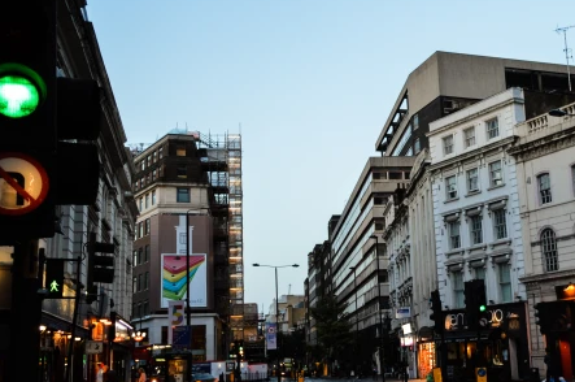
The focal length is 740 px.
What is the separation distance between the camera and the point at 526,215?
42875mm

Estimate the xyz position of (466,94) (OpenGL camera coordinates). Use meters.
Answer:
(16.33, 8.83, -66.11)

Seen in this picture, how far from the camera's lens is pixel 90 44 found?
109 ft

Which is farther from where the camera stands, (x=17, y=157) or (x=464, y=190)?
(x=464, y=190)

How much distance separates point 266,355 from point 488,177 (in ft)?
124

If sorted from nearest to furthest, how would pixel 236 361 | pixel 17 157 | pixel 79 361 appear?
pixel 17 157
pixel 79 361
pixel 236 361

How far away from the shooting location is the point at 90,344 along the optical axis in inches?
1141

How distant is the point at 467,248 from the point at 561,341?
9225 mm

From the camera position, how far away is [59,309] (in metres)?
28.8

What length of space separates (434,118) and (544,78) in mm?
12359

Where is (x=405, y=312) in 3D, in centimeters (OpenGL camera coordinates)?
(777, -798, -4772)

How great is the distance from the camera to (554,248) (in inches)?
1610

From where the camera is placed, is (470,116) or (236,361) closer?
(470,116)

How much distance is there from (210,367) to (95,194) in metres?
57.5

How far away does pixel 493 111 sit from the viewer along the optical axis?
46.2 meters

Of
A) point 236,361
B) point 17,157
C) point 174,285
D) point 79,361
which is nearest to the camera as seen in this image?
point 17,157

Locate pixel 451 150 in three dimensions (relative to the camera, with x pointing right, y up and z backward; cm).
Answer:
(1124, 282, -4986)

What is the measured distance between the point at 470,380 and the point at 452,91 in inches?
1121

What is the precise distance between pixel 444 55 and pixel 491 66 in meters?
4.98

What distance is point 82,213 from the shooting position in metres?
31.9

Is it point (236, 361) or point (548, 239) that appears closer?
point (548, 239)

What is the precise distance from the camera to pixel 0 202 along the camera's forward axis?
4251 millimetres

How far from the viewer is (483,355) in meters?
46.1
